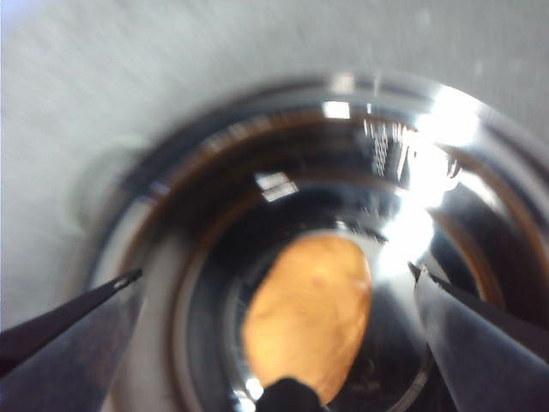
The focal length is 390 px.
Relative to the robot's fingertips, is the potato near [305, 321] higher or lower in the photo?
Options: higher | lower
lower
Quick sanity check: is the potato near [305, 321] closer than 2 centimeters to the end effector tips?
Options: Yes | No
No
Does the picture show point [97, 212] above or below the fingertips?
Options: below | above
above
